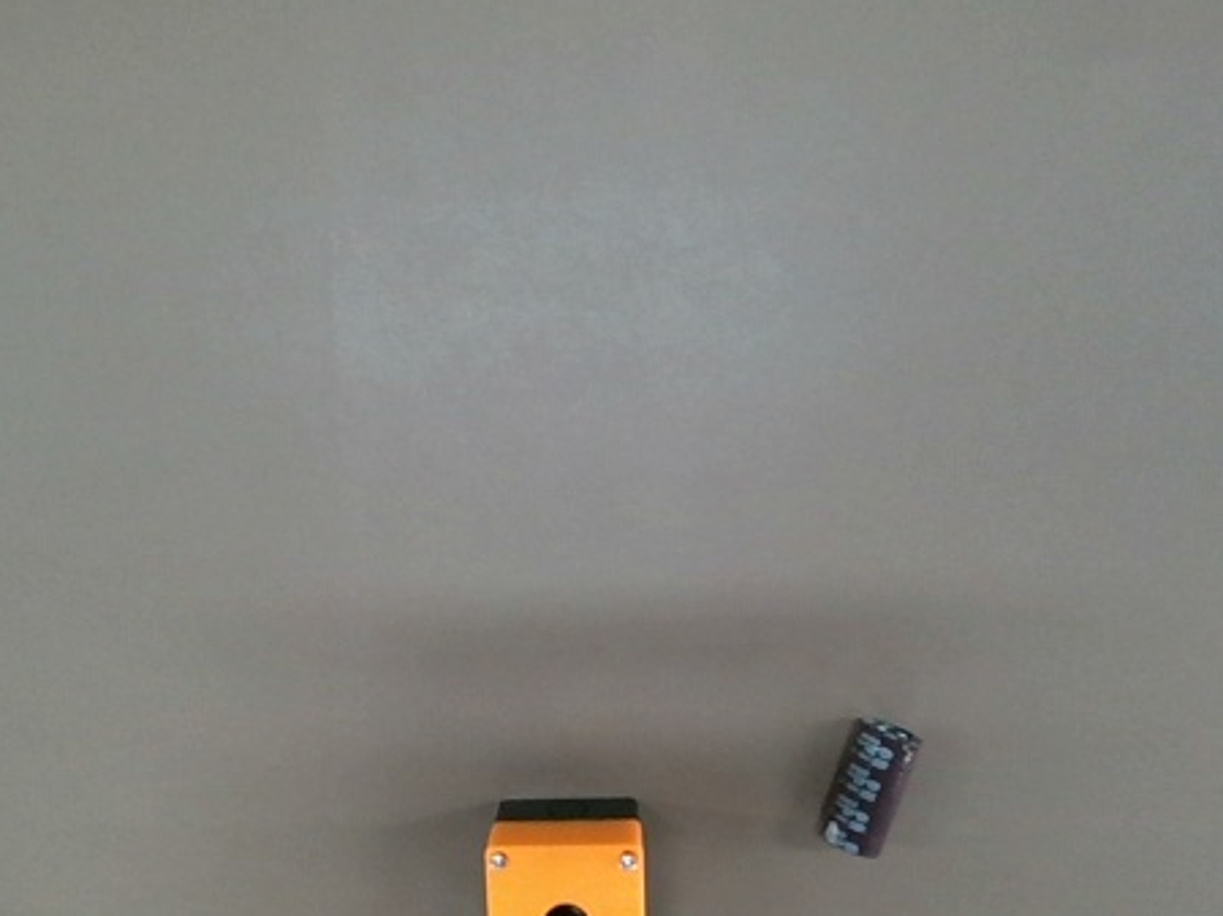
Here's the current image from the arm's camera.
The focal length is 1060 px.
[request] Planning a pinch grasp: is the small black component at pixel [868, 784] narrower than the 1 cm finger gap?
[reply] No.
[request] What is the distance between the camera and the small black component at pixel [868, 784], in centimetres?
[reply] Estimated at 49.9 cm.
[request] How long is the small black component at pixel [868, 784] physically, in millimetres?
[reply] About 66 mm.
